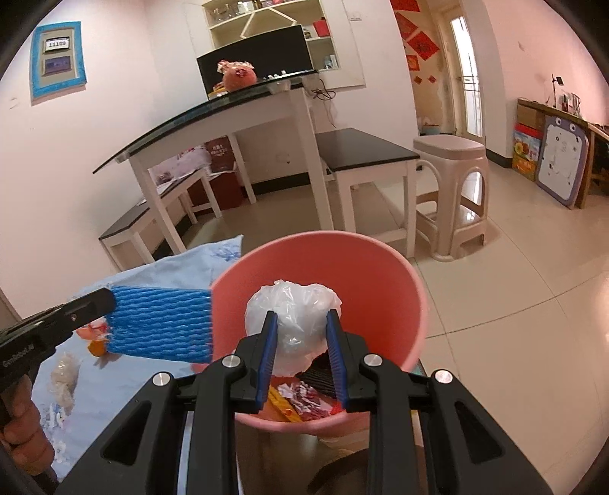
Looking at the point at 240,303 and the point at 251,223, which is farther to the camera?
the point at 251,223

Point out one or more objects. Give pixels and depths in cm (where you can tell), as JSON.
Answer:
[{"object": "blue foam net", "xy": [160, 324]}, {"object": "crumpled clear plastic bag", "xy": [293, 305]}, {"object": "pink bin", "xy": [381, 274], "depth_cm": 24.2}, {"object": "beige stool", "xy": [451, 183], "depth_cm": 70.3}]

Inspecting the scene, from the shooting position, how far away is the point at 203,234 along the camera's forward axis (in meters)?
1.611

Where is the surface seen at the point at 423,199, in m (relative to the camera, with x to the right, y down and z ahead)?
(0.615, -0.298, 1.053)

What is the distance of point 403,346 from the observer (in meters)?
0.187

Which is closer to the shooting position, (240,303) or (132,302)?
(132,302)

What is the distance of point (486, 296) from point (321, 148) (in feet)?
3.060

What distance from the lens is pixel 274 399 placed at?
0.849 feet

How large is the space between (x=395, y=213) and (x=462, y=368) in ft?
3.123

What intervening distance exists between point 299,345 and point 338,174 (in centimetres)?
67.0

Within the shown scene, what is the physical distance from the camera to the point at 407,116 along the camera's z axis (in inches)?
57.30

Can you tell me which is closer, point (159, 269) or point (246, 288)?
point (246, 288)

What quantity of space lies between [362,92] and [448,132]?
188.9 centimetres

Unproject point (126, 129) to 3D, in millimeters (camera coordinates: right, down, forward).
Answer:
(-1183, -865, 1056)

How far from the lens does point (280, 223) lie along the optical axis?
1467mm

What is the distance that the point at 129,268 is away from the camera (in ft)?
3.623

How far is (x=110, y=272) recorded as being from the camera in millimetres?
968

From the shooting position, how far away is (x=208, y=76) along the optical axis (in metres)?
1.111
